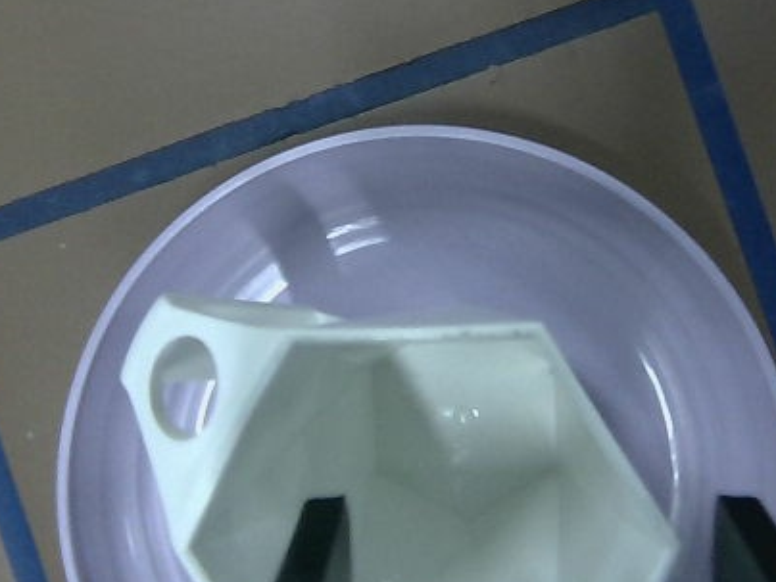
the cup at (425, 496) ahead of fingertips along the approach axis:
7.0 centimetres
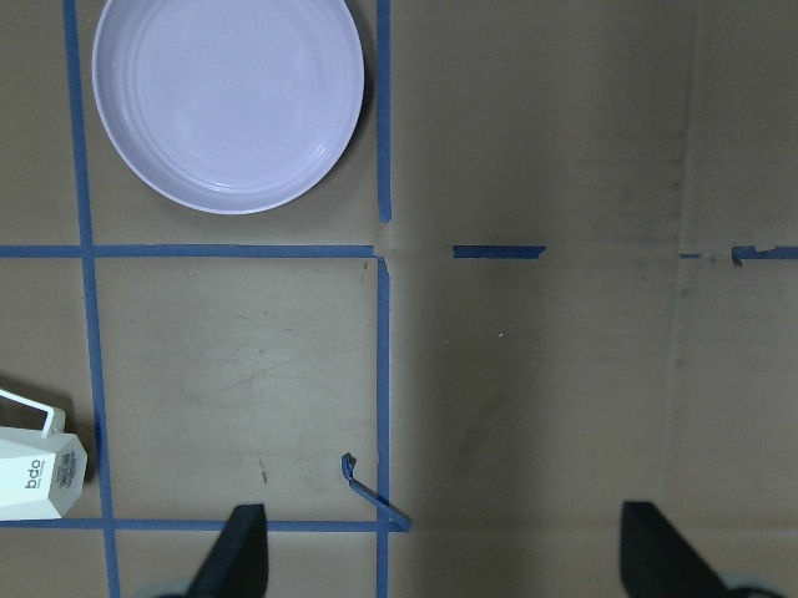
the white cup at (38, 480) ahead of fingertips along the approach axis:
26.4 centimetres
